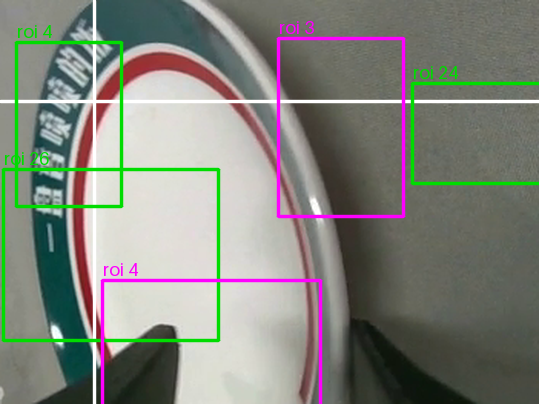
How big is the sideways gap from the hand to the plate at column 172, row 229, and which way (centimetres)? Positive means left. 3.6
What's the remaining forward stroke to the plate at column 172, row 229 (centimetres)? 7.3
